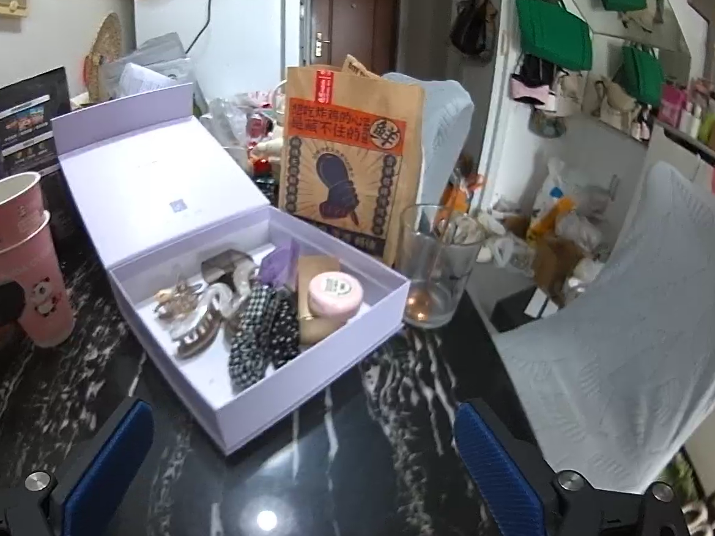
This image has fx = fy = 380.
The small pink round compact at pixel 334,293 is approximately 0.05 meters in width.
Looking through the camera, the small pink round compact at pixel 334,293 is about 0.33 meters away.
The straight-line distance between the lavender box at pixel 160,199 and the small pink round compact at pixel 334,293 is 0.25 meters.
